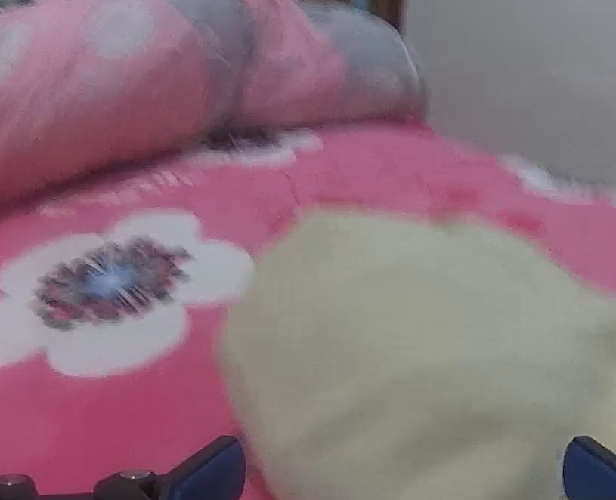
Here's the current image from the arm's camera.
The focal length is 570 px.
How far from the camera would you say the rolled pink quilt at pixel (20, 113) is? 54.0 centimetres
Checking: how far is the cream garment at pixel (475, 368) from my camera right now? 15.9 centimetres
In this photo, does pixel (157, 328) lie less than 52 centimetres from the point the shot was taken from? Yes
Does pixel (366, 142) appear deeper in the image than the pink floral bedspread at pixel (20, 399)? Yes
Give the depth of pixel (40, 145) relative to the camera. 56.6 centimetres
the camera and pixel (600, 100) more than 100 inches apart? No
